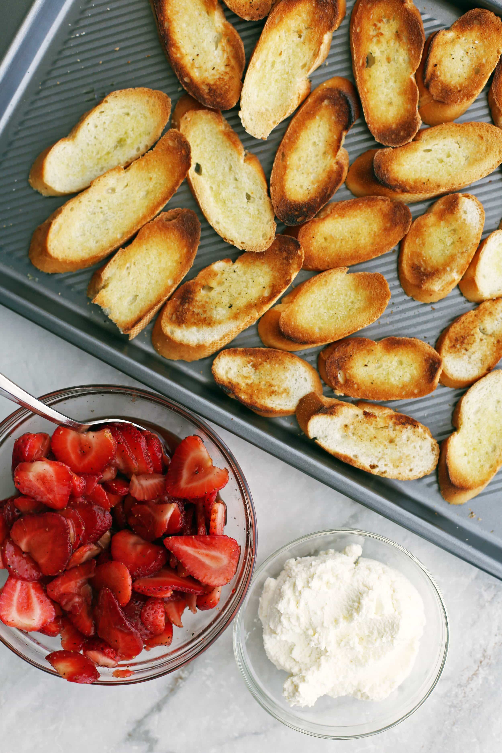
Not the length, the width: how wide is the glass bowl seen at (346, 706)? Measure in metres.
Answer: 0.117 metres
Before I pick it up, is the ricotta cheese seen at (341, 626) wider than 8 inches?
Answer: No
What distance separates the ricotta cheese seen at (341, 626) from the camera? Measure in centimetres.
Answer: 41.0 centimetres
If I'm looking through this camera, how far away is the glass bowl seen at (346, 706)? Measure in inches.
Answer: 17.3 inches
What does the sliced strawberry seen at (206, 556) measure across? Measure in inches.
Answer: 0.9 inches
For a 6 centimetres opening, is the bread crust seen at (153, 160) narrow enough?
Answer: Yes
